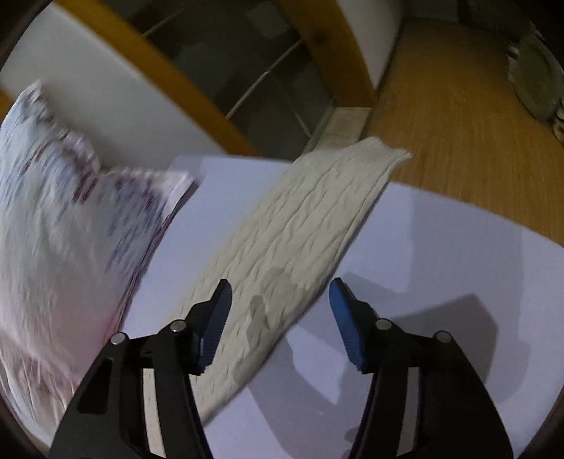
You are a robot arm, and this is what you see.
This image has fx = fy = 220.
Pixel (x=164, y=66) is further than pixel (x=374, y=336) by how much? 14.6 cm.
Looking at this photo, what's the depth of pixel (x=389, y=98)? 97.9 cm.
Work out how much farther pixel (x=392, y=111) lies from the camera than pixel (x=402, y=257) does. 80.2 cm.
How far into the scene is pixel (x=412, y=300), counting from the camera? 11.6 cm.
